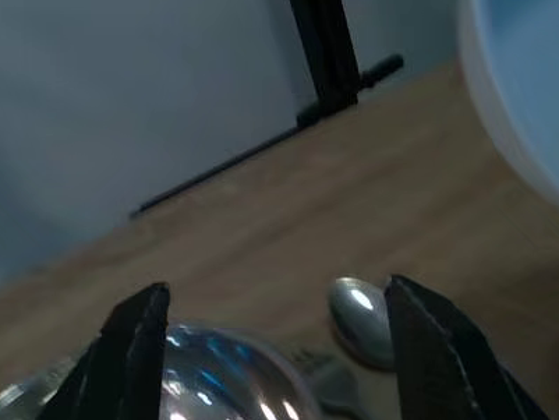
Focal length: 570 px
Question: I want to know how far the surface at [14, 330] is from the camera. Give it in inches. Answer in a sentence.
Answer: The depth is 18.9 in.

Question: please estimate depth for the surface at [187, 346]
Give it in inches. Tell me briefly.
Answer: 10.2 in.

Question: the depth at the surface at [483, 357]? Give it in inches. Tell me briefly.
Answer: Estimated at 3.2 in.

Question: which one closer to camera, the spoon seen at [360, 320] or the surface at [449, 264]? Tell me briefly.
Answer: Should be the spoon seen at [360, 320].

